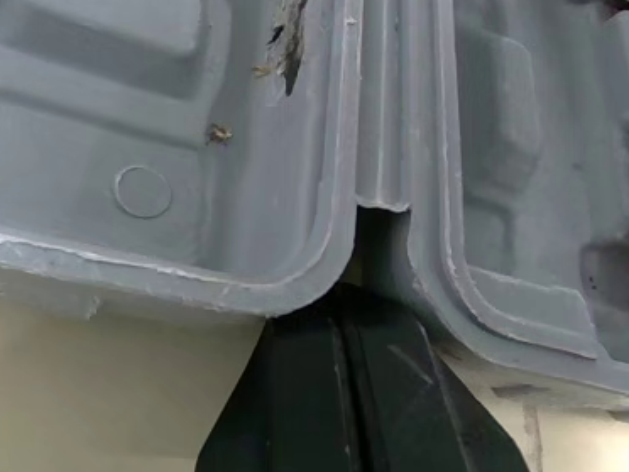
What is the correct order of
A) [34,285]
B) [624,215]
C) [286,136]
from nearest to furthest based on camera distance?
[34,285] < [286,136] < [624,215]

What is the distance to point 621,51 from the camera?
0.146 meters

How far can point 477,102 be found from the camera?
0.124 metres

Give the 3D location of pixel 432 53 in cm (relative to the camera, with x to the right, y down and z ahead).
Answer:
(1.7, -2.6, 9.8)

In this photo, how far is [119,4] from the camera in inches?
3.83

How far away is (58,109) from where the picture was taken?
95 mm

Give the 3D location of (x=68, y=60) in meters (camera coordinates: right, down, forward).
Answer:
(-0.036, -0.026, 0.097)

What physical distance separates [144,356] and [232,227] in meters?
0.022

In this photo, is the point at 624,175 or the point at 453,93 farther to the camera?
the point at 624,175

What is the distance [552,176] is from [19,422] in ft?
0.348

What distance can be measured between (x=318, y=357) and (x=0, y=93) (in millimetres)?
59

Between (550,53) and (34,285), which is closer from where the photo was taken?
(34,285)

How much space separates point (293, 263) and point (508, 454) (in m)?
0.031

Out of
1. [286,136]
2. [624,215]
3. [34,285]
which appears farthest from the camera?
[624,215]

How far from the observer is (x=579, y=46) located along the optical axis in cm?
15.3

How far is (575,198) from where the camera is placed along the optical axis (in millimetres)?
137

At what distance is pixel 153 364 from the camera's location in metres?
0.090

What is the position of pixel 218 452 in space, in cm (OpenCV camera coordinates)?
(-0.9, 2.1, 6.5)

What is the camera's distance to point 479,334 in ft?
0.285

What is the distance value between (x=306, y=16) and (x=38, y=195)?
4.7 cm

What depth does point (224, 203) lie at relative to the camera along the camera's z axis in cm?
10.0

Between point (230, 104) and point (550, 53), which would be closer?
point (230, 104)
